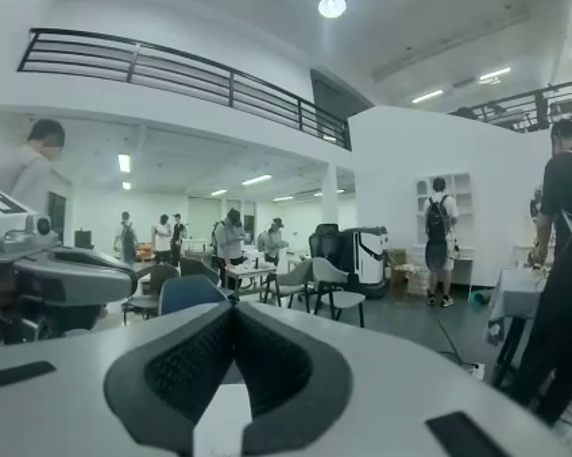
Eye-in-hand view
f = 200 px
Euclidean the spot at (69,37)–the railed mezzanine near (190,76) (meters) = 2.2
